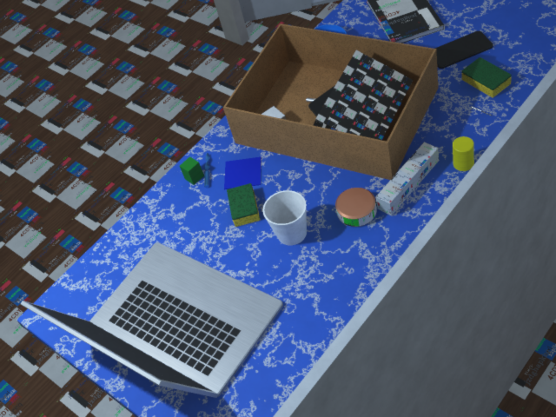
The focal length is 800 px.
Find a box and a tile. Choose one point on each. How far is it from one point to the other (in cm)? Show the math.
Box: pixel (407, 178), depth ≈ 169.5 cm
Tile: pixel (242, 172), depth ≈ 185.1 cm
Gap across the image ≈ 35.6 cm
Depth gap = 185.1 − 169.5 = 15.6 cm
Distance = √(gap across the image² + depth gap²) = √(35.6² + 15.6²) = 38.9 cm
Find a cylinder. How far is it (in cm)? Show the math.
Pixel: (463, 154)
Opposite edges: (463, 136), (463, 170)
Span in pixels = 170 − 136 = 34 px
True span ≈ 7.3 cm
Depth = focal length × true span / span in pixels = 800 × 7.3 / 34 = 171.8 cm
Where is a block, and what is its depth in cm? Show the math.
Pixel: (191, 170)
Opposite edges: (184, 161), (199, 179)
Span in pixels = √((199 − 184)² + (179 − 161)²) = 23 px
True span ≈ 5.4 cm
Depth = focal length × true span / span in pixels = 800 × 5.4 / 23 = 187.8 cm
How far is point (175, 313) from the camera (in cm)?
163.0
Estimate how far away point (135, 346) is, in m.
1.600
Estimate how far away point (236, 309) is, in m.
1.608
